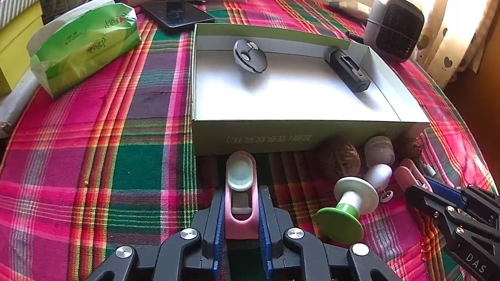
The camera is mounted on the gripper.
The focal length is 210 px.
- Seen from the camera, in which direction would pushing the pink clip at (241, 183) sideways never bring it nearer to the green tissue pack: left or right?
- Right
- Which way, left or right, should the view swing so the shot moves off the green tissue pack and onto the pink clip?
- Right
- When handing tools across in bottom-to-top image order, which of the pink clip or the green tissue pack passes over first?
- The pink clip
